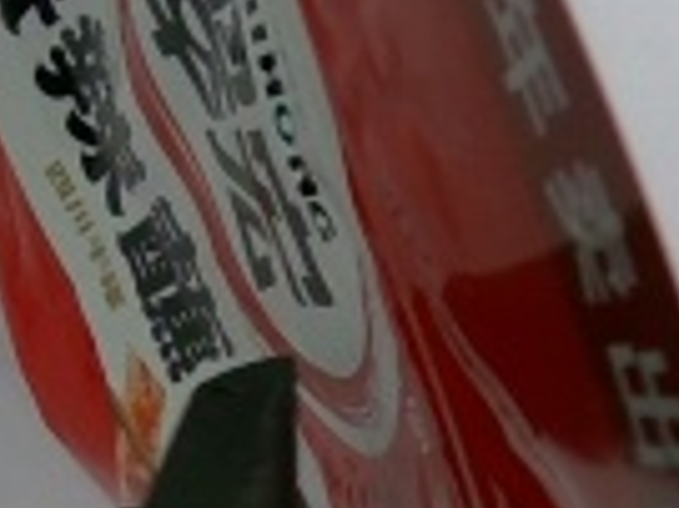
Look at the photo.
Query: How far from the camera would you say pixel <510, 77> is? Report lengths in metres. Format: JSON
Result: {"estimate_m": 0.067}
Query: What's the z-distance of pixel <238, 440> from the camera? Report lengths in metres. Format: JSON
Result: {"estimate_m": 0.087}
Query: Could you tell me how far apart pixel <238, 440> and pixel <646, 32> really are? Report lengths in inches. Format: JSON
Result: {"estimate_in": 11.8}
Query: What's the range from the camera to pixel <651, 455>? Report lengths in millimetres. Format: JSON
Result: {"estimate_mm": 64}
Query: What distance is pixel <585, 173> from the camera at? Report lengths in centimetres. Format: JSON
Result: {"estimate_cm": 6.3}
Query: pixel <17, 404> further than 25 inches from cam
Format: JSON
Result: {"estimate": false}
